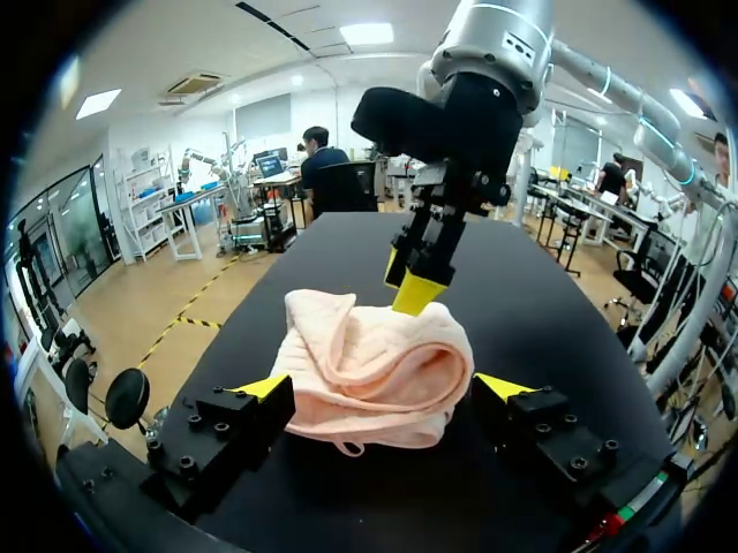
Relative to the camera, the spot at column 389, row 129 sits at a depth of 0.126 metres.
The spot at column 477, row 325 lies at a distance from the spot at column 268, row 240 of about 2.330 metres.
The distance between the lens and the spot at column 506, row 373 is 0.255 metres.
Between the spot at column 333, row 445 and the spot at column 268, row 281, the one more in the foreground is the spot at column 333, row 445.
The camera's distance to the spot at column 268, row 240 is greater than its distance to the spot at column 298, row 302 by 1.971 metres.
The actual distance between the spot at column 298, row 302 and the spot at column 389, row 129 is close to 0.200 metres.
